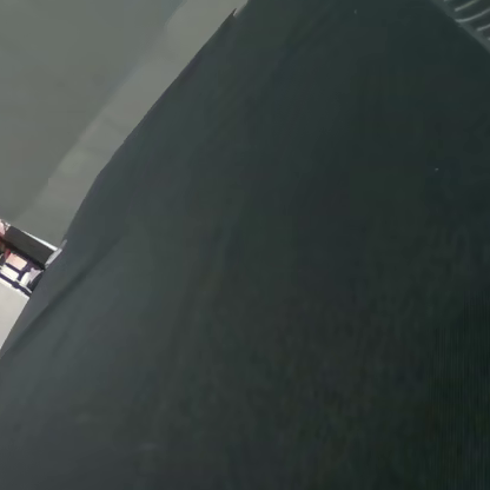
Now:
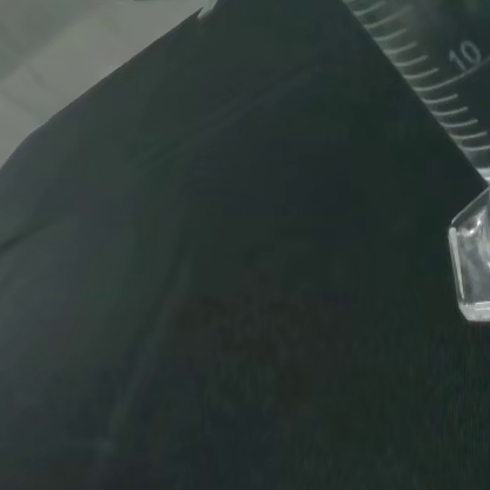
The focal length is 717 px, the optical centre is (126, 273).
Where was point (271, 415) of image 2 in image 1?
[300, 372]
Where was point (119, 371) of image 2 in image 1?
[167, 368]
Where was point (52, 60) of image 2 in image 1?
[124, 104]
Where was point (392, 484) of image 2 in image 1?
[418, 414]
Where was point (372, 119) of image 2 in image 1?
[387, 49]
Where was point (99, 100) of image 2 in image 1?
[154, 122]
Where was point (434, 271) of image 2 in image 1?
[450, 178]
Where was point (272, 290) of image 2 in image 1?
[299, 247]
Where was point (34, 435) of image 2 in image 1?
[98, 449]
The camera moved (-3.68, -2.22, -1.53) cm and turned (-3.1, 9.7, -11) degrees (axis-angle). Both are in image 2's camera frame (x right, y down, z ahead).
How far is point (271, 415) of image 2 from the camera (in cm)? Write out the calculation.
In image 1: (300, 372)
Lens distortion: small
Corrected for the turn = (300, 372) rotated by (3.1, -9.7, 11) degrees = (158, 350)
Disparity in x = 158 - 271 = -113 px
Pixels from centre = 158 - 126 = 32 px
Depth = (focal length * move right - pixels from centre * move ahead) / disparity = (717 * (-3.68) - 32 * (-1.53)) / (-113) = (-2638.56 - (-48.96)) / (-113) = -2589.6 / (-113) = 22.9 cm
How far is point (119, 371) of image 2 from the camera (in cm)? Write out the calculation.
In image 1: (167, 368)
Lens distortion: small
Corrected for the turn = (167, 368) rotated by (3.1, -9.7, 11) degrees = (31, 324)
Disparity in x = 31 - 119 = -88 px
Pixels from centre = 31 - 126 = -95 px
Depth = (focal length * move right - pixels from centre * move ahead) / disparity = (717 * (-3.68) - (-95) * (-1.53)) / (-88) = (-2638.56 - 145.35) / (-88) = -2783.91 / (-88) = 31.6 cm
